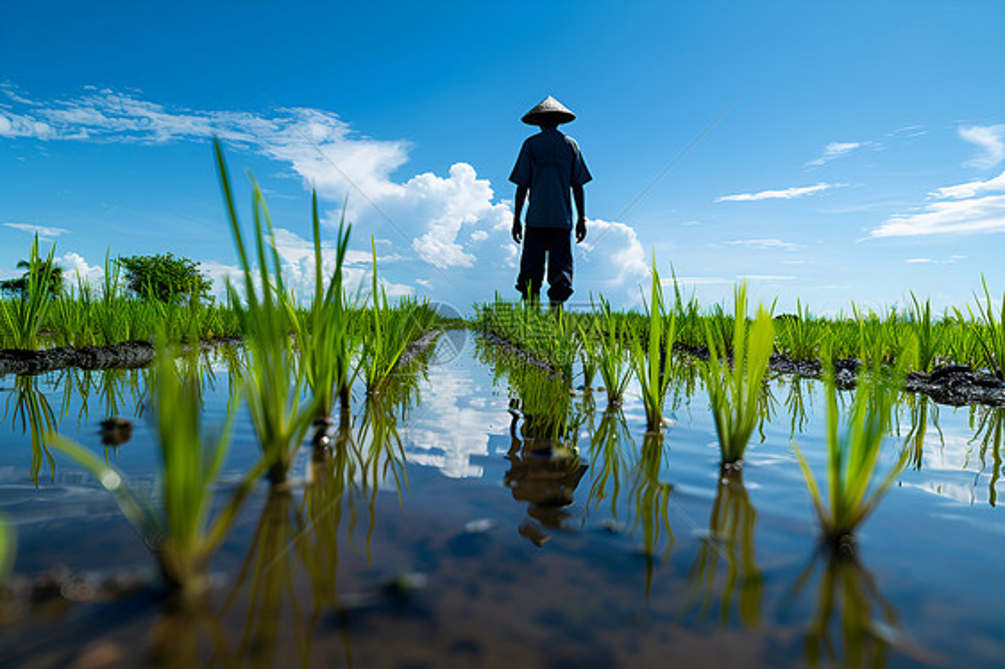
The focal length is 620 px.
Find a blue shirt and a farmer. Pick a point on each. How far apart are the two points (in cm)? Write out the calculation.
Blue shirt: at (549, 177), depth ≈ 489.5 cm
Farmer: at (549, 204), depth ≈ 494.2 cm
Gap across the image ≈ 20.1 cm
Depth gap = 494.2 - 489.5 = 4.7 cm
Total distance = sqrt(gap across the image^2 + depth gap^2) = sqrt(20.1^2 + 4.7^2) = 20.6 cm
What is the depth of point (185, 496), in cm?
110.2
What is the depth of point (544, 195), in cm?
492.4
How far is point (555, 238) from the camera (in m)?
5.18
